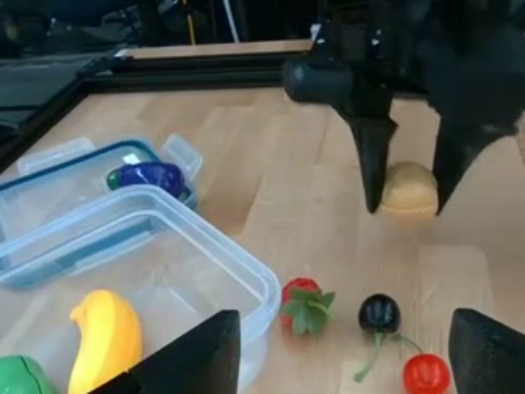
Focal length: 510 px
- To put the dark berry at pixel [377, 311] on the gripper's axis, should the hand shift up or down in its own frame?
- down
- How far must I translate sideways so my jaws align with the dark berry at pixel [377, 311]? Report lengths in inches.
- 1.4 in right
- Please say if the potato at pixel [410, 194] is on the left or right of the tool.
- right
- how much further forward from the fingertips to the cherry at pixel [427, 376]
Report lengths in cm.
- about 13.2 cm
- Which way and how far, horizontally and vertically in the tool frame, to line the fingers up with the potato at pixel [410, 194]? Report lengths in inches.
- 2.4 in right; 1.0 in down
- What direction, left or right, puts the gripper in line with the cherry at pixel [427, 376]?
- right
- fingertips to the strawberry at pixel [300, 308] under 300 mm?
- yes
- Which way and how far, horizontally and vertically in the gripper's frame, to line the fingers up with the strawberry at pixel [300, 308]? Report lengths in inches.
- 0.4 in left; 3.2 in down
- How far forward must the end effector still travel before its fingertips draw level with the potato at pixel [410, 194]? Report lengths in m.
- about 0.229 m
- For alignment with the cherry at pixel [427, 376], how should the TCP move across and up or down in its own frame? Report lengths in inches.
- 2.2 in right; 3.9 in down
